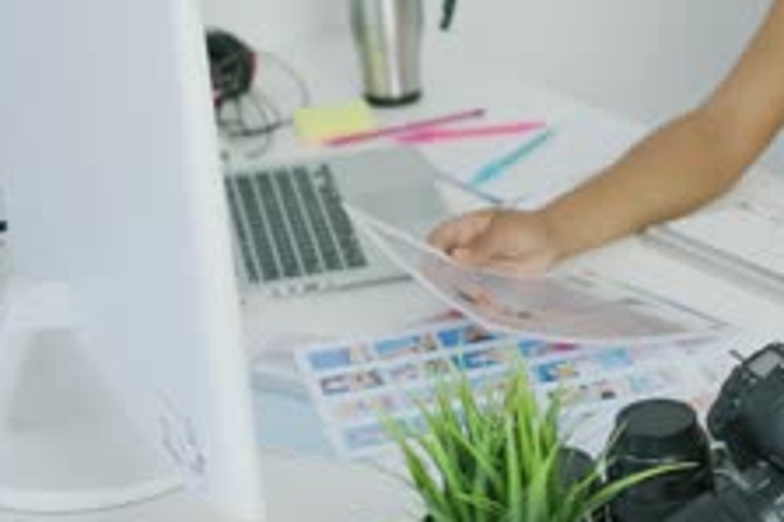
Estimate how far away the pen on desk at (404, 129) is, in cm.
221.3
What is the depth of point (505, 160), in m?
2.108
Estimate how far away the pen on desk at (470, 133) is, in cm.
219.5
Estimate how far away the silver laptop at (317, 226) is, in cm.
197.1
